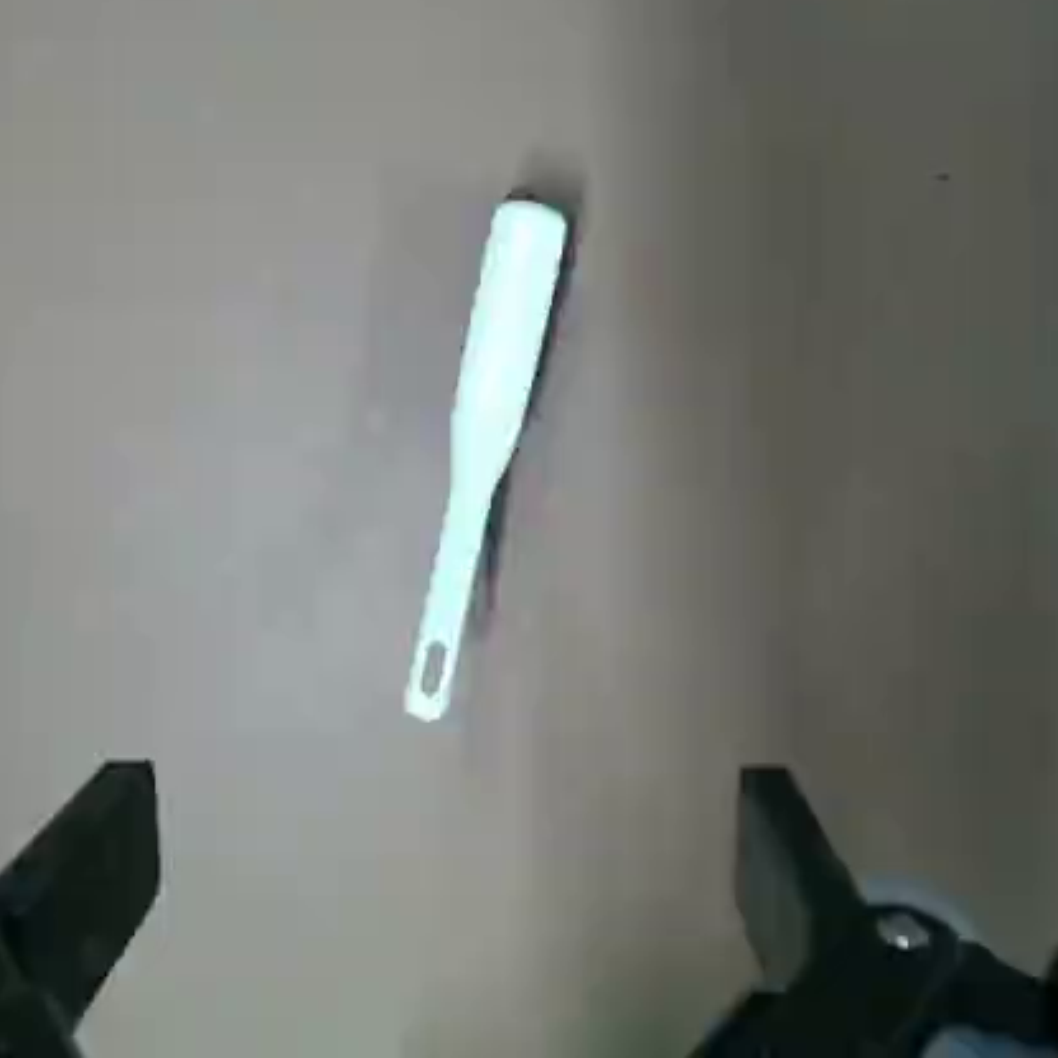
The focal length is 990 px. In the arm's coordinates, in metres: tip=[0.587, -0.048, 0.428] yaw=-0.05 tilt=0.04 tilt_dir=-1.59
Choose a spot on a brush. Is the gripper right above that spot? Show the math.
Brush: pixel (484, 433)
Spot straight below the gripper: (501, 434)
Offset right in the picture ≈ -0.009 m
Offset up in the picture ≈ 0.002 m
Picture right, in the arm's axes = (cos(yaw), sin(yaw)) = (cos(-0.05), sin(-0.05)) = (0.999, -0.050)
Picture up, in the arm's axes = (-sin(yaw), cos(yaw)) = (0.050, 0.999)
Move = offset right × picture right + offset up × picture up = -0.009 × (0.999, -0.050) + 0.002 × (0.050, 0.999) = (-0.009, 0.002) m
New position = tip + move = (0.587, -0.048) + (-0.009, 0.002) = (0.578, -0.046) m
Distance to move = √((-0.009)² + 0.002²) = 0.009 m
Lined up (within 0.02 m)? 0.009 < 0.02, so yes
